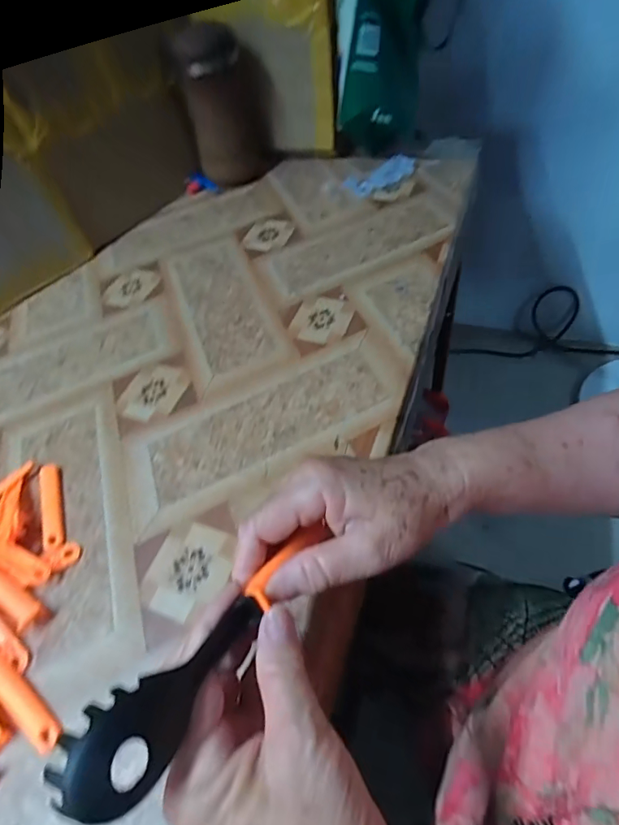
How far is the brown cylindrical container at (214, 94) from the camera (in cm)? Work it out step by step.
Edge pixels: (200, 21), (244, 184)
Physical size ~ 22.6 cm
Size in pixels = sqrt((244 - 200)**2 + (184 - 21)**2) = 169 px
Focal length ~ 470 px
Distance from the camera = focal length * physical size / size in pixels = 470 * 22.6 / 169 = 62.9 cm
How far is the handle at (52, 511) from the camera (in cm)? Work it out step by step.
Edge pixels: (48, 463), (54, 548)
Physical size ~ 6.5 cm
Size in pixels = sqrt((54 - 48)**2 + (548 - 463)**2) = 85 px
Distance from the camera = focal length * physical size / size in pixels = 470 * 6.5 / 85 = 35.9 cm
